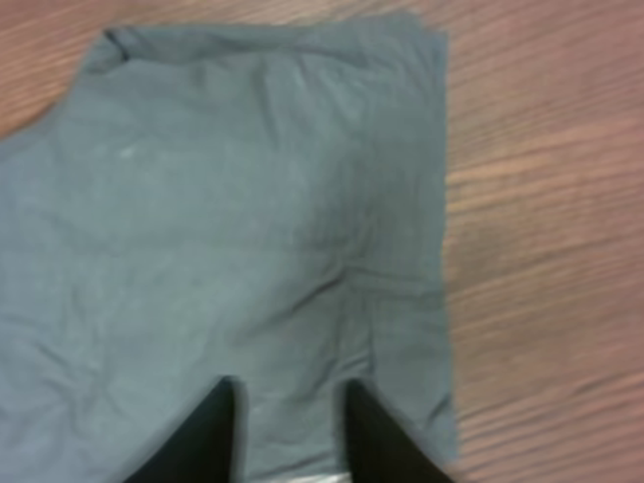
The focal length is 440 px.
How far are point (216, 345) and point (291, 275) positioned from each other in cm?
7.4

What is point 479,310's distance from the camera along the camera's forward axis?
0.30m

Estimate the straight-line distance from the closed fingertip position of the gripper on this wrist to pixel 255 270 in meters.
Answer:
0.21

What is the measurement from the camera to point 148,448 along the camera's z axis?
0.31 m

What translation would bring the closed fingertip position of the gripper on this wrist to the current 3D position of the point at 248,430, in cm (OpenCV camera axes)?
(-4.6, 10.2, 21.6)

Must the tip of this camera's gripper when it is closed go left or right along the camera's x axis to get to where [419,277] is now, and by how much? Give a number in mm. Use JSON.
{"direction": "right", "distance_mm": 72}

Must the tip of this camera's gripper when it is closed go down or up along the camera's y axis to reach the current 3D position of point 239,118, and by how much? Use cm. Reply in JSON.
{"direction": "up", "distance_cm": 11.7}

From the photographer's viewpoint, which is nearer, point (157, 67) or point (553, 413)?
point (157, 67)

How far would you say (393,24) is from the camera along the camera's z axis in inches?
11.07

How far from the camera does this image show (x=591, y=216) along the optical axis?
11.54 inches

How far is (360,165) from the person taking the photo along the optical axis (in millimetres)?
291

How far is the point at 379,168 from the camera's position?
0.29 m

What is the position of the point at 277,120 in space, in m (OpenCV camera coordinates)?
(-0.030, -0.081, 0.288)

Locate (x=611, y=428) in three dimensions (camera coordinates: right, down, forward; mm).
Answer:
(195, 127, 308)

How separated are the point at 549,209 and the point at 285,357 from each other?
20.1 cm

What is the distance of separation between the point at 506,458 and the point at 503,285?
0.12 m

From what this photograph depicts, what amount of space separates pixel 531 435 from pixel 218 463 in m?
0.30

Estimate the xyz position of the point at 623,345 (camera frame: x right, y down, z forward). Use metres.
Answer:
(0.199, 0.069, 0.302)

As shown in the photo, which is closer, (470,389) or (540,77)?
(540,77)

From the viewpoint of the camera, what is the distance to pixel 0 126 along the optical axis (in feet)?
0.95

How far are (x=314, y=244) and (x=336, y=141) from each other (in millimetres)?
70

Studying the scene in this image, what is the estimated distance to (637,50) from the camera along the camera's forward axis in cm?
28.2

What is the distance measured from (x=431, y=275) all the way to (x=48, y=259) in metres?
0.27

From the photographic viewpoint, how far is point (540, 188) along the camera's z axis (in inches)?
11.48

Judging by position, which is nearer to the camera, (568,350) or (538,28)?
(538,28)
